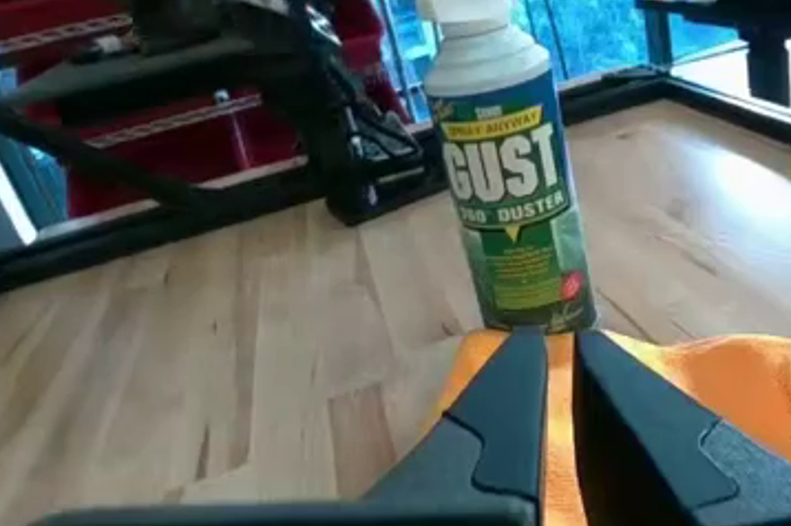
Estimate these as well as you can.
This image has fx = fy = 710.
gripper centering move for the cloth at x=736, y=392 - right by 90 mm and down by 114 mm
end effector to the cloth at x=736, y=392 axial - 170 mm
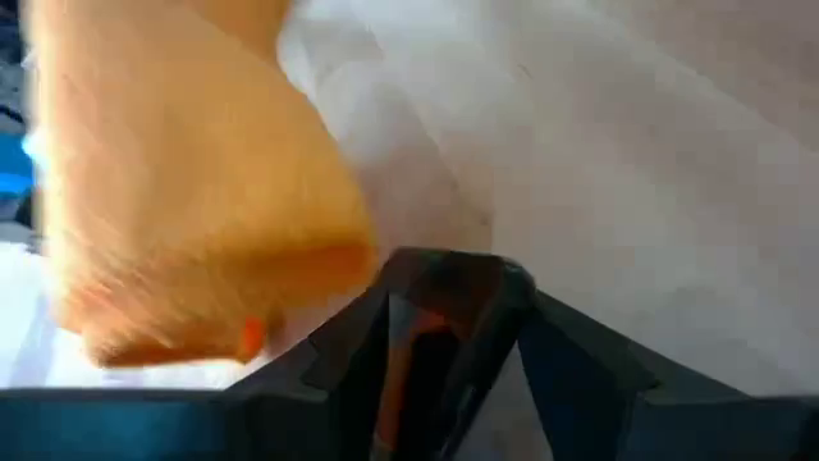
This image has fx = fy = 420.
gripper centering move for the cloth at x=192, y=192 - left by 64 mm and up by 30 mm
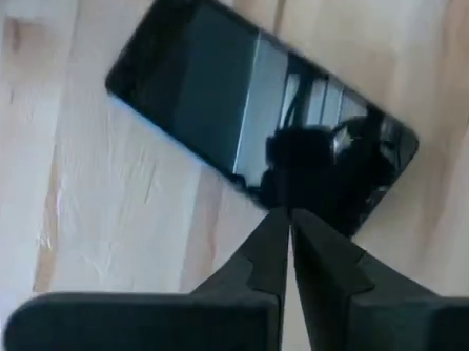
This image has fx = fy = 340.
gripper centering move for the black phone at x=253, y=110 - left by 11 mm and up by 21 mm
